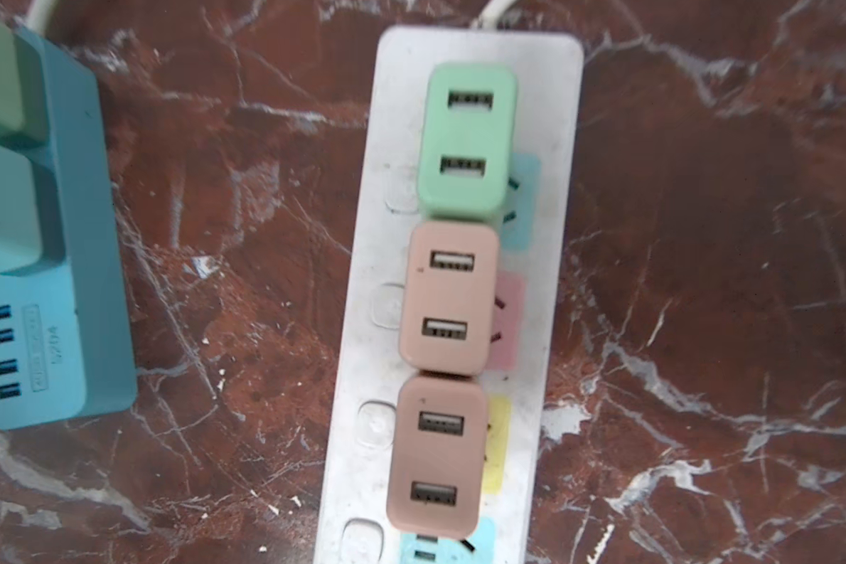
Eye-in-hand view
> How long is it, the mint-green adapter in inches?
1.6
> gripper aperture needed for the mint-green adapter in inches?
1.0
